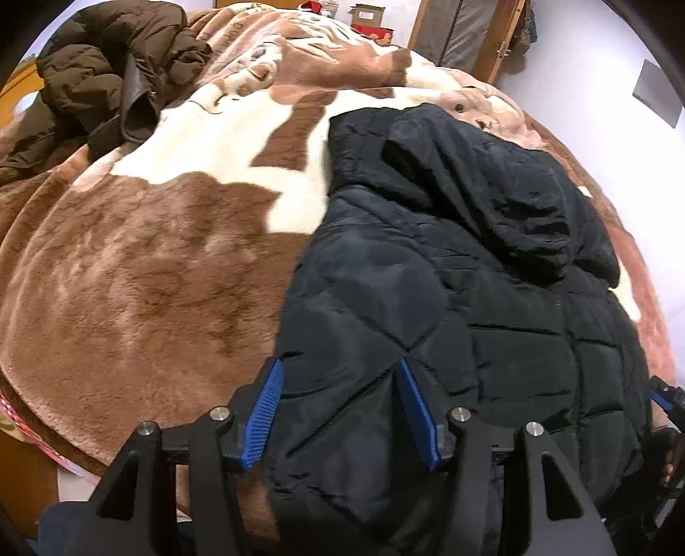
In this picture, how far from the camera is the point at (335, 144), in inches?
10.4

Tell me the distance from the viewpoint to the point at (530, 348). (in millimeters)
161

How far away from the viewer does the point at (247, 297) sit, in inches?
6.9

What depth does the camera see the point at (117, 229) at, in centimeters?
20.2

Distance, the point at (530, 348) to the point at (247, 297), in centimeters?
21.5

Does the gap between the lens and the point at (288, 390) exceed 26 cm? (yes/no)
no

